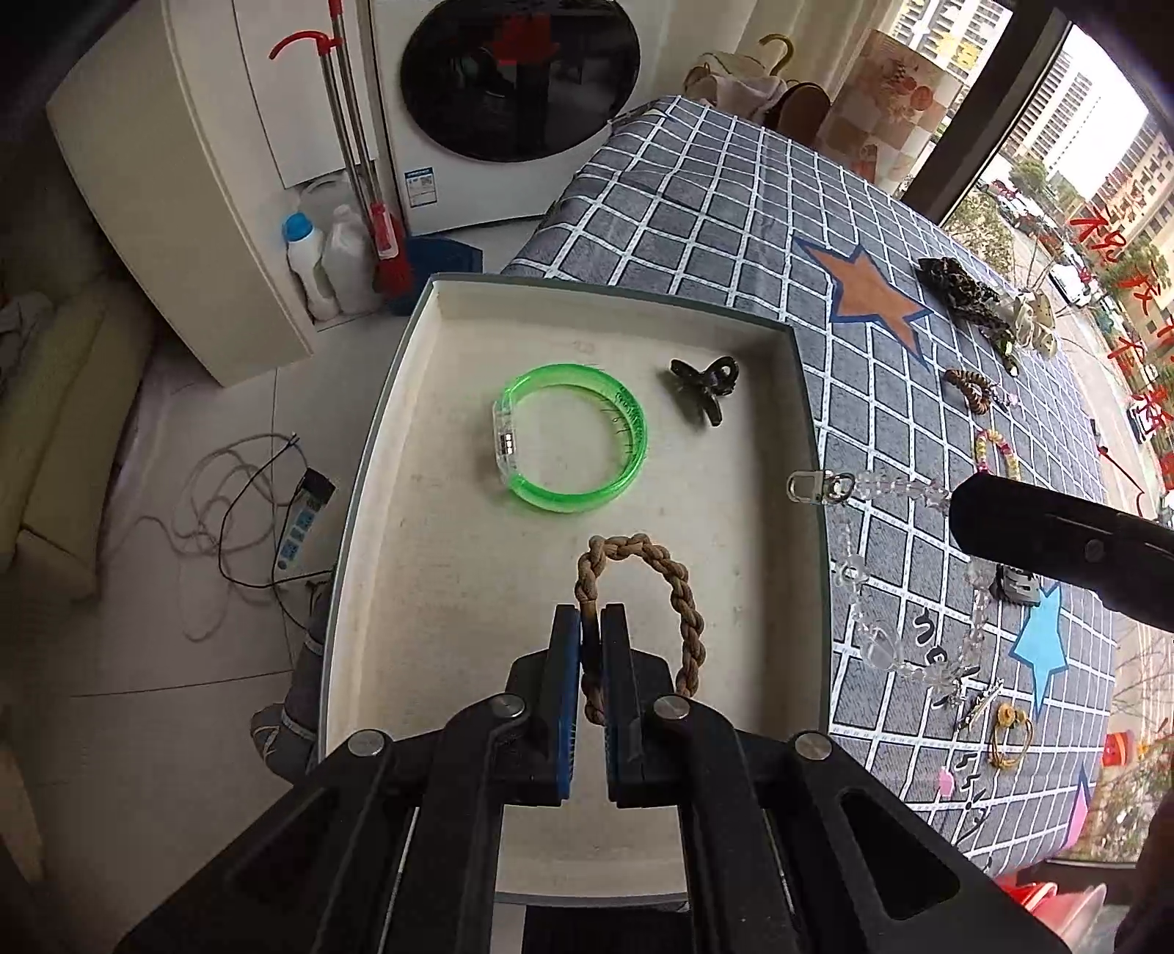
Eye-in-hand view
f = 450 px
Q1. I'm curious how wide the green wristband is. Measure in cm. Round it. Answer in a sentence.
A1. The green wristband has a width of 7 cm.

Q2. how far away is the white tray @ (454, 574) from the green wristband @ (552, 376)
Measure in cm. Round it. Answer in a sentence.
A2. Between the green wristband @ (552, 376) and the white tray @ (454, 574), the distance is 11 cm.

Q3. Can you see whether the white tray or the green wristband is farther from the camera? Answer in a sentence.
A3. Of the white tray and the green wristband, the one with the larger depth is the green wristband.

